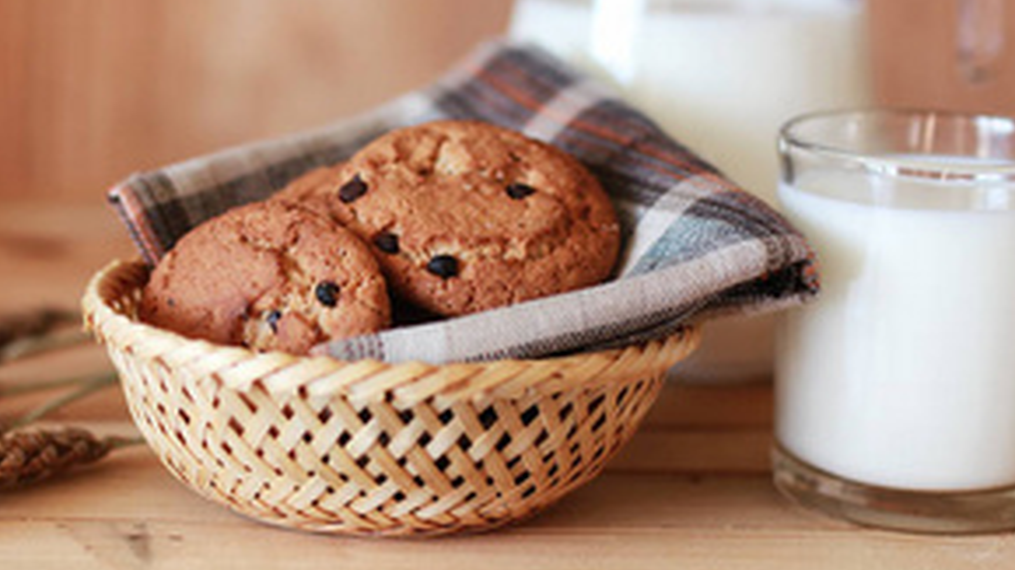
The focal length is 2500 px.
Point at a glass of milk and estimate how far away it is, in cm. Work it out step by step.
Position in the image: (932, 316)
Opposite edges: (911, 529), (953, 113)
Apparent span = sqrt((953 - 911)**2 + (529 - 113)**2) = 418 px
Physical span ~ 9.7 cm
Distance from the camera = focal length * physical span / apparent span = 2500 * 9.7 / 418 = 58.0 cm
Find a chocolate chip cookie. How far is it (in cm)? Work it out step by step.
Position in the image: (474, 215)
Opposite edges: (313, 194), (617, 243)
Apparent span = sqrt((617 - 313)**2 + (243 - 194)**2) = 308 px
Physical span ~ 7.3 cm
Distance from the camera = focal length * physical span / apparent span = 2500 * 7.3 / 308 = 59.3 cm
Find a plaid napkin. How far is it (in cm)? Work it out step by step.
Position in the image: (582, 120)
Opposite edges: (120, 183), (806, 246)
Apparent span = sqrt((806 - 120)**2 + (246 - 183)**2) = 689 px
Physical span ~ 16.7 cm
Distance from the camera = focal length * physical span / apparent span = 2500 * 16.7 / 689 = 60.6 cm
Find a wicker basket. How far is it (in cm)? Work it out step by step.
Position in the image: (372, 424)
Opposite edges: (127, 403), (624, 438)
Apparent span = sqrt((624 - 127)**2 + (438 - 403)**2) = 498 px
Physical span ~ 11.0 cm
Distance from the camera = focal length * physical span / apparent span = 2500 * 11.0 / 498 = 55.2 cm
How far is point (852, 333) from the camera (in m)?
0.585
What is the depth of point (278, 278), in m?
0.566
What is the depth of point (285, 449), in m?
0.550
